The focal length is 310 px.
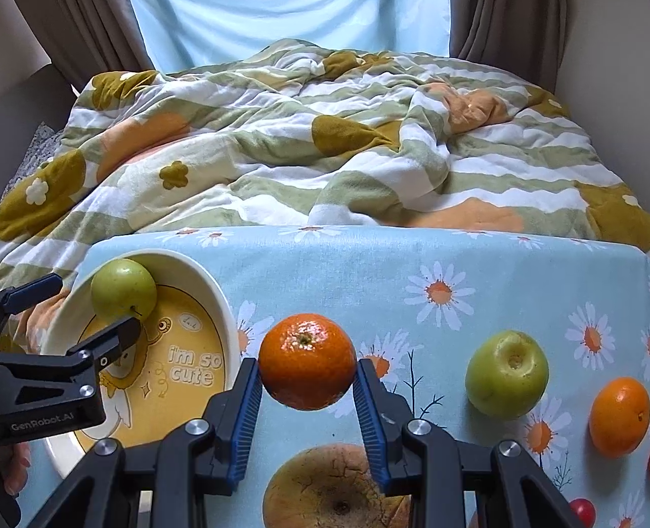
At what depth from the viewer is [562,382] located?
0.167 meters

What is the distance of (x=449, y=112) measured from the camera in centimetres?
60.3

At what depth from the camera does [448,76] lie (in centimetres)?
78.8

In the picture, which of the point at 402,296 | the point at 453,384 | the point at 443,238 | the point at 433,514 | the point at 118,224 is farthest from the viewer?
the point at 118,224

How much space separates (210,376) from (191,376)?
1.5 cm

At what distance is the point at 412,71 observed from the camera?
30.35 inches

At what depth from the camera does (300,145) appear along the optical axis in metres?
0.584

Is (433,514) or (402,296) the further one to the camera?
(402,296)

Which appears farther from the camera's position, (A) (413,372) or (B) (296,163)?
(B) (296,163)

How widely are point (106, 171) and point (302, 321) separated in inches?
30.52

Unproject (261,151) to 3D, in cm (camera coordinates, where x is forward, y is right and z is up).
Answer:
(59.5, -12.5, 23.1)

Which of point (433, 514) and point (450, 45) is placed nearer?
point (433, 514)

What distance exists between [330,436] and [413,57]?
3.657 feet

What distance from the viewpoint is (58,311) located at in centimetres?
19.8

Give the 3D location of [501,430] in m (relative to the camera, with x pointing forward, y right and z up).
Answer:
(0.158, 0.118, -0.105)

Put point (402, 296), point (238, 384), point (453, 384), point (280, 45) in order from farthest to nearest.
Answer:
1. point (280, 45)
2. point (402, 296)
3. point (453, 384)
4. point (238, 384)

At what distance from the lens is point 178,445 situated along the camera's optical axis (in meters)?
0.064

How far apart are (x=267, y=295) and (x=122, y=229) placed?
1.652 feet

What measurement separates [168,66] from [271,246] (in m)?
1.453

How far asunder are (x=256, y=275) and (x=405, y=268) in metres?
0.116

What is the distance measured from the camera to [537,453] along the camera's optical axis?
0.470 ft

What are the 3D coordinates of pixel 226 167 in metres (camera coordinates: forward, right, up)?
(0.585, -0.196, 0.199)

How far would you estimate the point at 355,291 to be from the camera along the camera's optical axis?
225 mm
